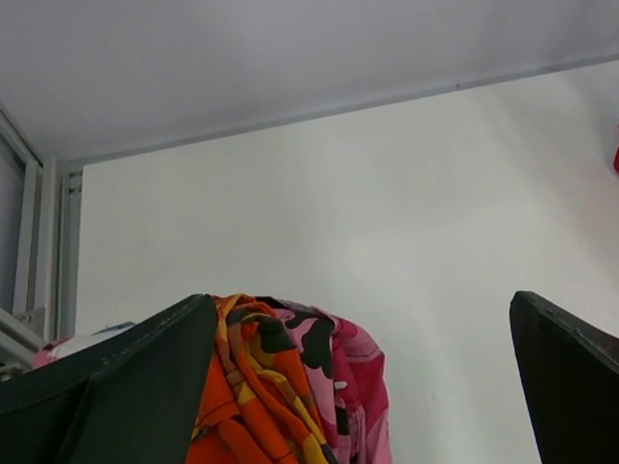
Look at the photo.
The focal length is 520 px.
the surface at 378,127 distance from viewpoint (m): 0.73
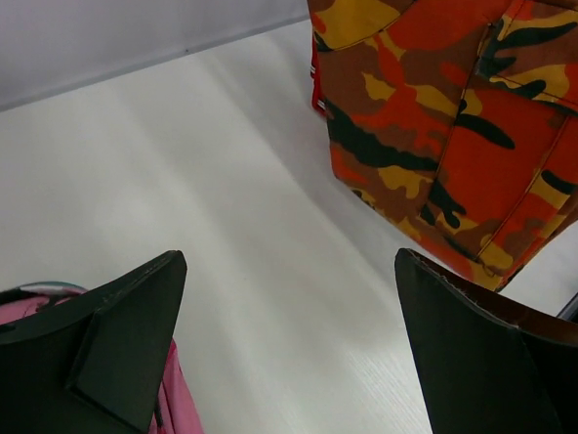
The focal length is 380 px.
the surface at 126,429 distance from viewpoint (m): 0.10
